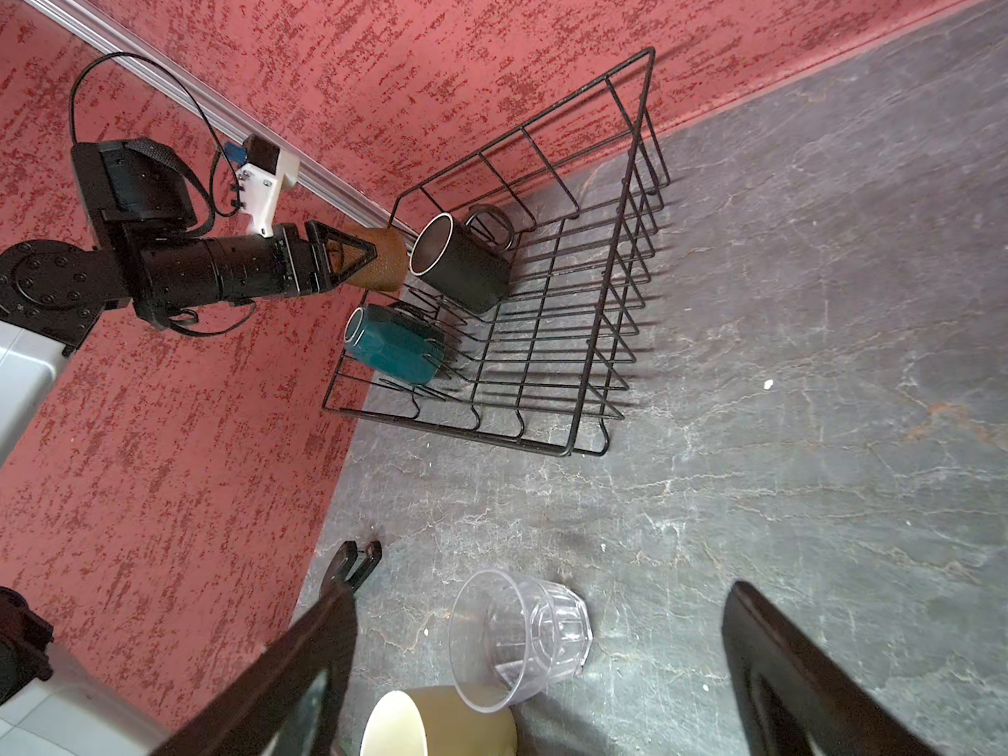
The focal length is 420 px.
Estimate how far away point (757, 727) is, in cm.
8.2
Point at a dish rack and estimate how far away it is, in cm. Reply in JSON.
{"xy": [530, 376], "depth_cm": 49.9}
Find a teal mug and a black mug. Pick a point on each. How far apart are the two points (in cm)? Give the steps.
Teal mug: pixel (391, 339), depth ~ 54.1 cm
Black mug: pixel (458, 263), depth ~ 49.7 cm
Difference across the image ~ 12.3 cm
Depth difference = 54.1 - 49.7 = 4.4 cm
Total distance = sqrt(difference across the image**2 + depth difference**2) = sqrt(12.3**2 + 4.4**2) = 13.1 cm
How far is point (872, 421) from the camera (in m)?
0.27
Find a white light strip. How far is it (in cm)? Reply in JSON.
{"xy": [109, 43], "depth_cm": 56.8}
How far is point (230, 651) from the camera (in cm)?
67.2
